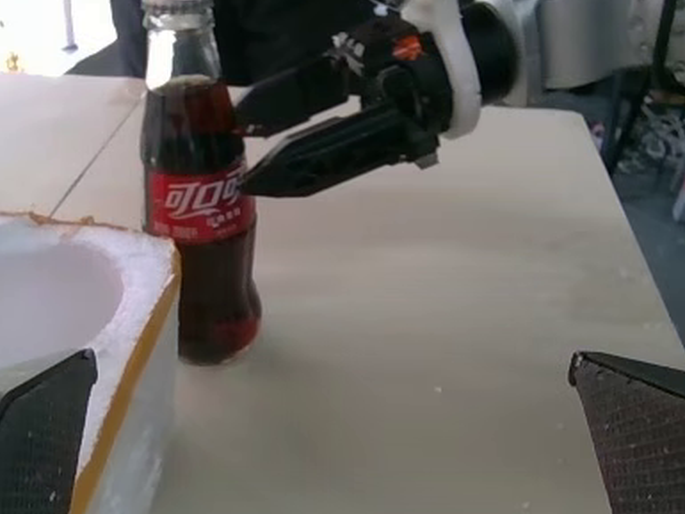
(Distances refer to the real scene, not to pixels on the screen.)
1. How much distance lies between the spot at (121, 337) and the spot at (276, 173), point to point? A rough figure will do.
12 cm
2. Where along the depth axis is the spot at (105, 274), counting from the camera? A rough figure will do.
26 cm
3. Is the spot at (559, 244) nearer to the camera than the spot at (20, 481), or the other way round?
the spot at (20, 481)
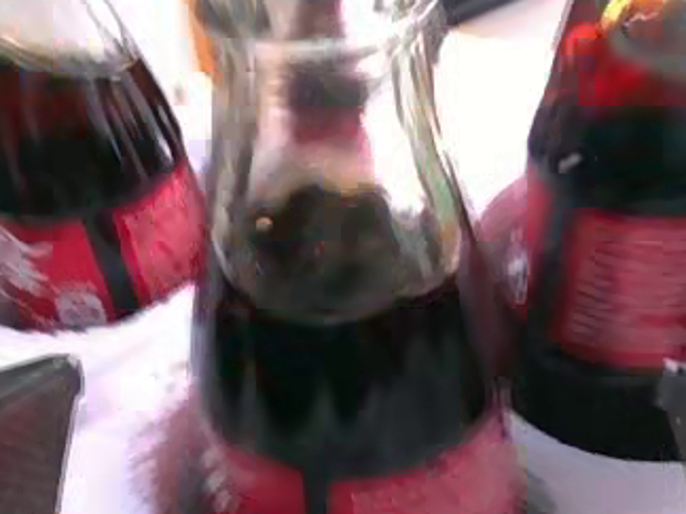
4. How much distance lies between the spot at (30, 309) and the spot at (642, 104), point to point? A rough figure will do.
13 cm
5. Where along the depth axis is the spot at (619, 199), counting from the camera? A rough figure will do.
15 cm
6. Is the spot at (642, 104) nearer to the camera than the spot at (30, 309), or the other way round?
the spot at (642, 104)
